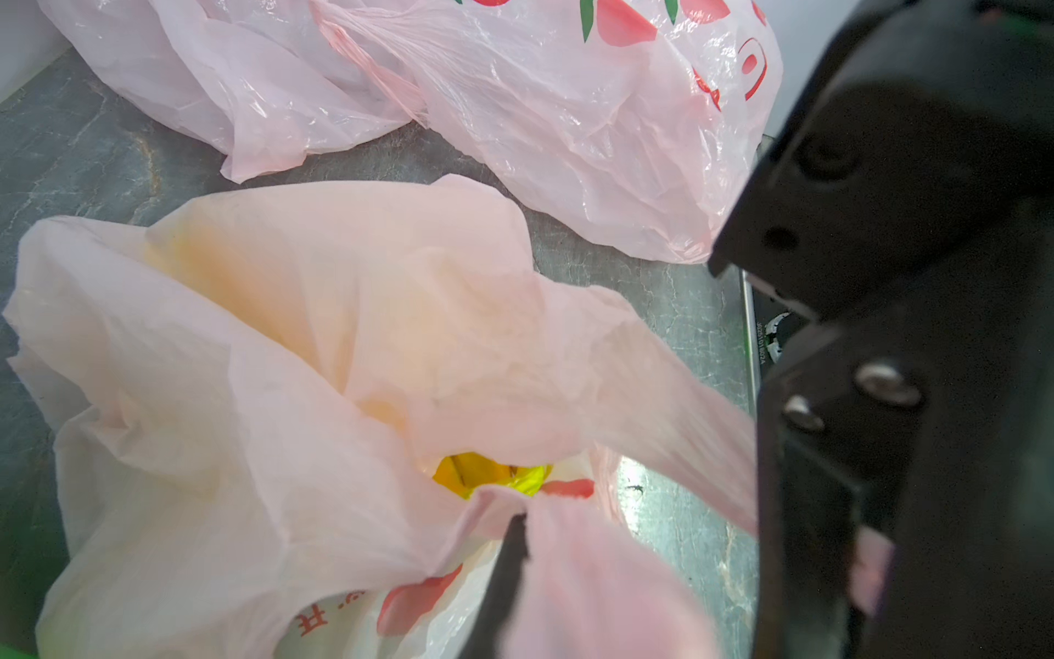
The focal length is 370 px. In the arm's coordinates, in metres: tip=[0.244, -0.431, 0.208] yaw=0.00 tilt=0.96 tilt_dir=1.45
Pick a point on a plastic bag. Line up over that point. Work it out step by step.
Plastic bag: at (609, 101)
Spot straight below the gripper: (483, 532)
Offset right in the image ≈ 0.073 m
Offset up in the image ≈ 0.282 m
Image right, in the arm's axes = (cos(yaw), sin(yaw)) = (cos(0.00), sin(0.00)) = (1.000, 0.000)
Image up, in the arm's axes = (-sin(yaw), cos(yaw)) = (0.000, 1.000)
Move = offset right × image right + offset up × image up = 0.073 × (1.000, 0.000) + 0.282 × (0.000, 1.000) = (0.073, 0.282) m
Goal = tip + move = (0.244, -0.431) + (0.073, 0.282) = (0.317, -0.149) m
Length of the move = √(0.073² + 0.282²) = 0.291 m
Lined up already (within 0.02 m)? 0.291 ≥ 0.02, so no
